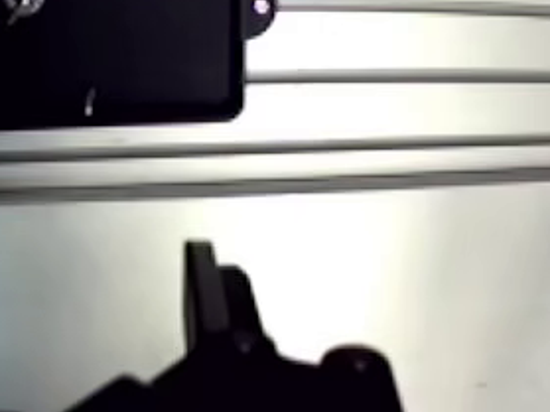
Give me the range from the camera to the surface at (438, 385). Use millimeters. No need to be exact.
about 635 millimetres
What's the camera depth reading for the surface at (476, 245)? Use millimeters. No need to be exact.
about 585 millimetres
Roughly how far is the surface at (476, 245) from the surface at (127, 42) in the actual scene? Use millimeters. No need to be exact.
about 310 millimetres
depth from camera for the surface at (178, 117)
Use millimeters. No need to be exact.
about 487 millimetres
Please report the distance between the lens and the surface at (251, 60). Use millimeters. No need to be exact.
about 499 millimetres
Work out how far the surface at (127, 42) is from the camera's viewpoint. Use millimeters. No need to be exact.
about 468 millimetres
